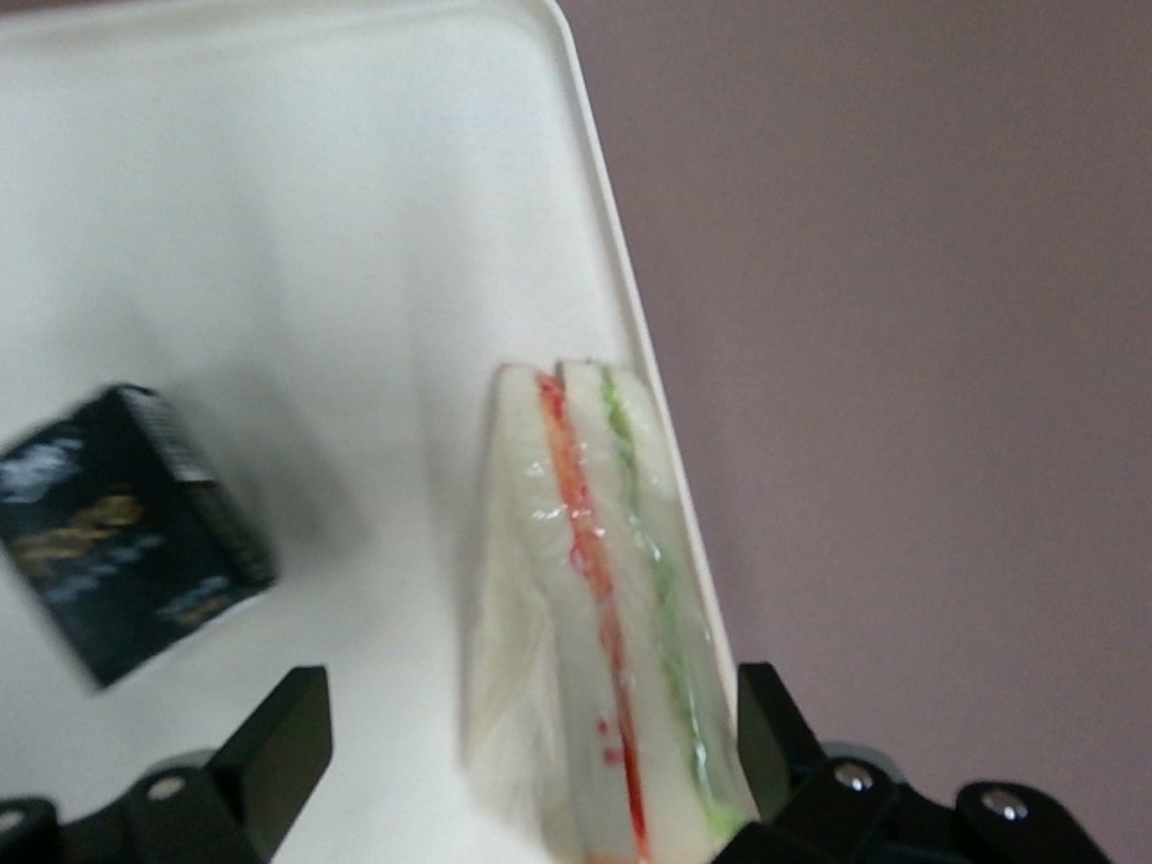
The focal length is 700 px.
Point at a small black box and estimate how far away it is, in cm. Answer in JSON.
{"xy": [132, 533], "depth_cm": 20.1}
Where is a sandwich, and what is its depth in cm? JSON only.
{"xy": [605, 594], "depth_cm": 24.3}
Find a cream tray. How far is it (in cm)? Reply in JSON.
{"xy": [324, 216], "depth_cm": 24.2}
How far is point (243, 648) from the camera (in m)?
0.23
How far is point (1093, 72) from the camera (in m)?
0.28
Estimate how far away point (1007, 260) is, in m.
0.28
